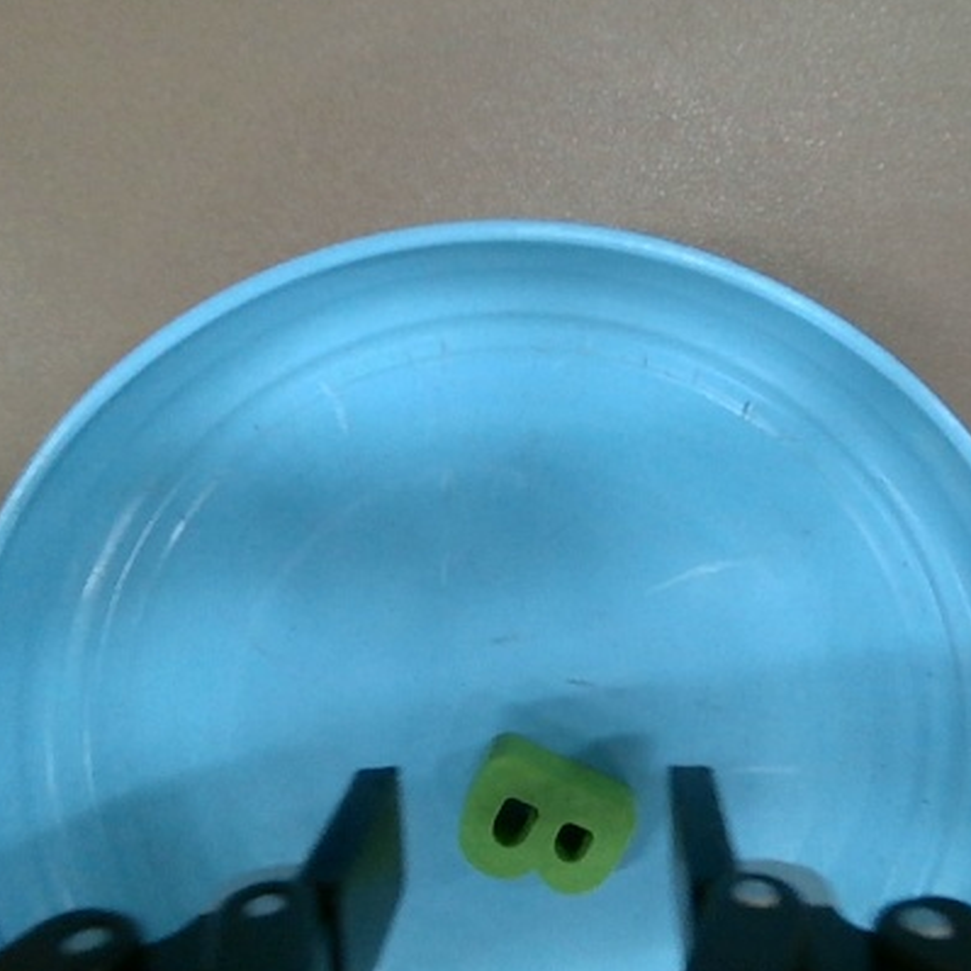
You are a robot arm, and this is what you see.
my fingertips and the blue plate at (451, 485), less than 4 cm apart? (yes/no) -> no
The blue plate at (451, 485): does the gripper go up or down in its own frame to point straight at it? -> up
